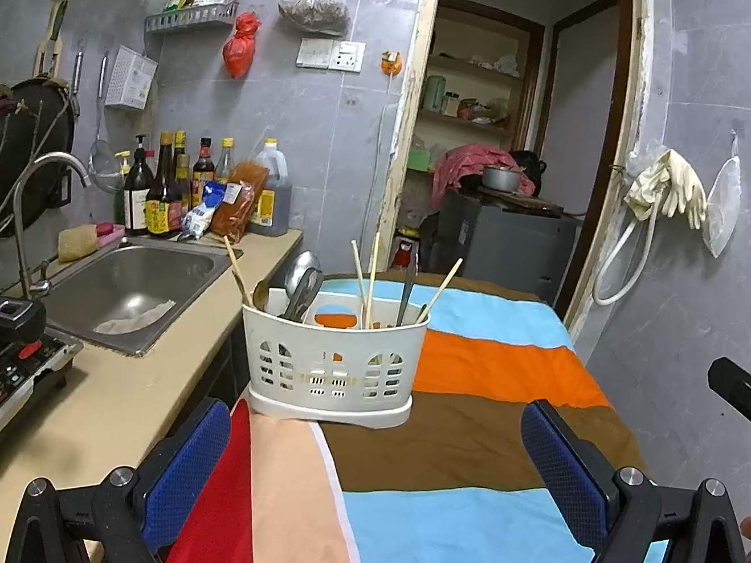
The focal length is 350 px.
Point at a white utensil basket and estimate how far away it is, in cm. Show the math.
Pixel: (307, 372)
Edge pixels: (247, 348), (416, 366)
Size in pixels = √((416 - 247)² + (366 - 348)²) = 170 px
Physical size ≈ 17.4 cm
Distance = focal length · physical size / size in pixels = 350 · 17.4 / 170 = 35.8 cm
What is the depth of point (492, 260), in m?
1.372
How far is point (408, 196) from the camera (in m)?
2.172
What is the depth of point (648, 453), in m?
0.710
